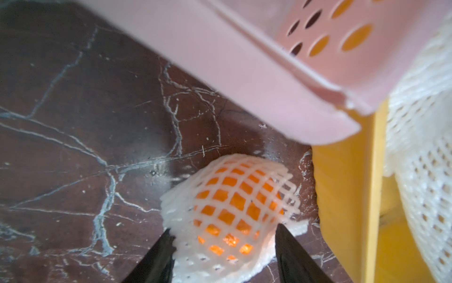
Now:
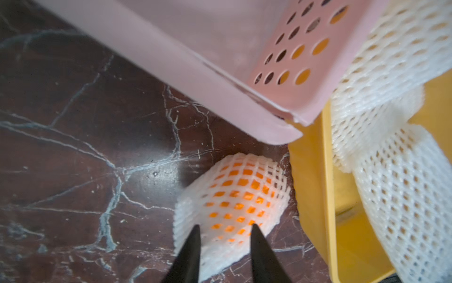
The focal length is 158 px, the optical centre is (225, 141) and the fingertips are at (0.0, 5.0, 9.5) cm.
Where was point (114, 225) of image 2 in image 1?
[109, 228]
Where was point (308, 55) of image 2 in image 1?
[364, 5]
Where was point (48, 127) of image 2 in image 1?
[27, 118]
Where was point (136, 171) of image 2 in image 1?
[131, 169]
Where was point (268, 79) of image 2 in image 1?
[294, 52]
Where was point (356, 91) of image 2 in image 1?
[422, 68]
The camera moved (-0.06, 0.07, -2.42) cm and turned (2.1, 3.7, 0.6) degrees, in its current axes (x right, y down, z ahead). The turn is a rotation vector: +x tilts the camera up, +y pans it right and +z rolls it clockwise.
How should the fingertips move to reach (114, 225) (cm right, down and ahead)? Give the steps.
Match in image 1: (109, 228)
Lens distortion: small
Corrected for the turn = (109, 228) rotated by (-2.1, -3.7, -0.6) degrees = (91, 242)
Disparity in x = 91 - 114 = -23 px
Pixels from centre = 91 - 225 = -134 px
Depth = (focal length * move right - pixels from centre * move ahead) / disparity = (158 * (-0.06) - (-134) * (-2.42)) / (-23) = (-9.48 - 324.28) / (-23) = -333.76 / (-23) = 14.5 cm
Right of the camera: about -10.2 cm
Down from the camera: about 7.2 cm
From the fingertips = (right, down, depth) - fingertips = (-10.2, 7.2, 14.5) - (0.0, 5.0, 9.5) = (-10.2, 2.2, 5.0) cm
Would the fingertips close on that exact spot? no
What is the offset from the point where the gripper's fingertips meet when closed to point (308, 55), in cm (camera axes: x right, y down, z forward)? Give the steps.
Match in image 1: (364, 5)
Lens distortion: small
Corrected for the turn = (364, 5) rotated by (-2.1, -3.7, -0.6) degrees = (342, 20)
Disparity in y = 20 - 55 = -35 px
Pixels from centre = 20 - 141 = -121 px
Depth = (focal length * move down - pixels from centre * move ahead) / disparity = (158 * 0.07 - (-121) * (-2.42)) / (-35) = (11.06 - 292.82) / (-35) = -281.76 / (-35) = 8.1 cm
Right of the camera: about 4.2 cm
Down from the camera: about -4.1 cm
From the fingertips = (right, down, depth) - fingertips = (4.2, -4.1, 8.1) - (0.0, 5.0, 9.5) = (4.2, -9.1, -1.4) cm
Would the fingertips close on that exact spot? no
